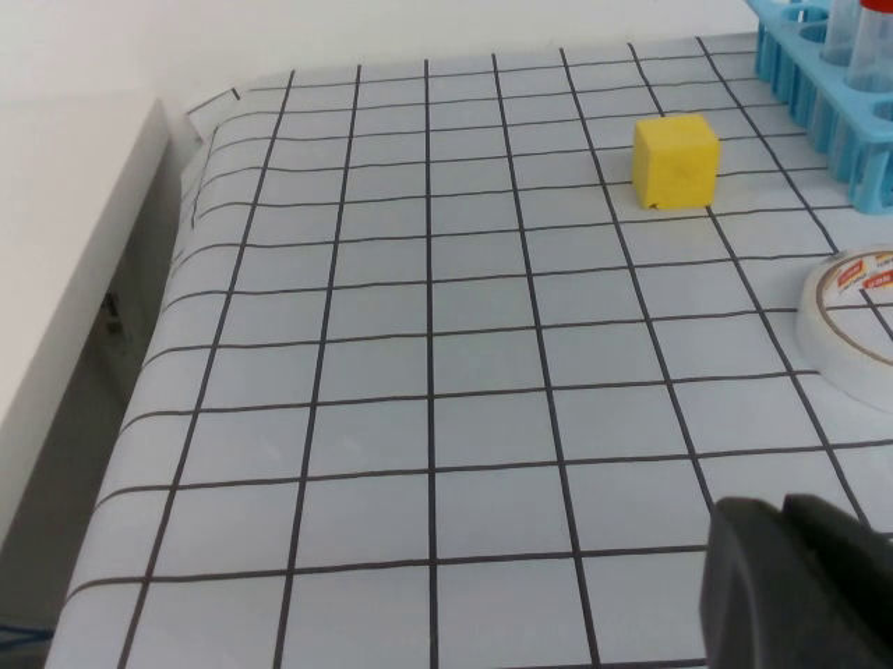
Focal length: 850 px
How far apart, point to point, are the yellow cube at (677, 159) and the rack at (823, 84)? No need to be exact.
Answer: 0.09 m.
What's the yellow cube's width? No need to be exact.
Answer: 0.05 m.
